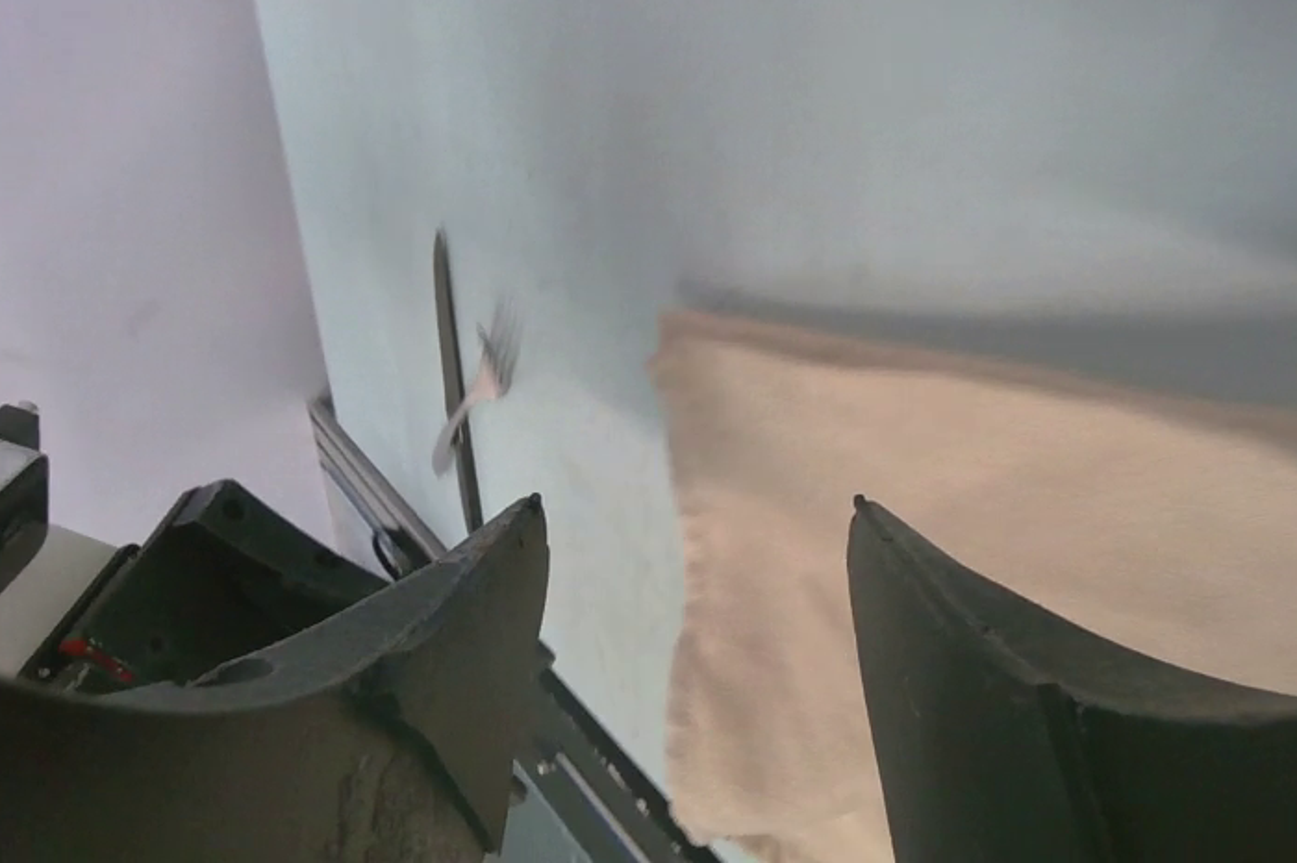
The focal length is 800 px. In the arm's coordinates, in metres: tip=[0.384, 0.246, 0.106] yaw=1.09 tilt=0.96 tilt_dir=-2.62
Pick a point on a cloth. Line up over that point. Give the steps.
Cloth: at (1251, 539)
Where the gripper would land: (968, 390)
Gap right in the picture ≈ 0.068 m
Gap up in the picture ≈ -0.013 m
Picture right, in the arm's axes = (cos(yaw), sin(yaw)) = (cos(1.09), sin(1.09)) = (0.462, 0.887)
Picture up, in the arm's axes = (-sin(yaw), cos(yaw)) = (-0.887, 0.462)
Move = gap right × picture right + gap up × picture up = 0.068 × (0.462, 0.887) + (-0.013) × (-0.887, 0.462) = (0.043, 0.054) m
Target = tip + move = (0.384, 0.246) + (0.043, 0.054) = (0.427, 0.300) m
Length of the move = √(0.043² + 0.054²) = 0.069 m
Already lined up (within 0.02 m)? 0.069 ≥ 0.02, so no
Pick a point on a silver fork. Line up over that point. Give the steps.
Silver fork: at (499, 343)
Where the gripper would land: (968, 390)
Gap right in the picture ≈ -0.266 m
Gap up in the picture ≈ -0.062 m, after correcting for the viewing angle (in raw pixels, the point is above the landing spot)
Picture right, in the arm's axes = (cos(yaw), sin(yaw)) = (cos(1.09), sin(1.09)) = (0.462, 0.887)
Picture up, in the arm's axes = (-sin(yaw), cos(yaw)) = (-0.887, 0.462)
Move = gap right × picture right + gap up × picture up = -0.266 × (0.462, 0.887) + (-0.062) × (-0.887, 0.462) = (-0.068, -0.265) m
Target = tip + move = (0.384, 0.246) + (-0.068, -0.265) = (0.316, -0.019) m
Length of the move = √((-0.068)² + (-0.265)²) = 0.274 m
Already lined up (within 0.02 m)? 0.274 ≥ 0.02, so no
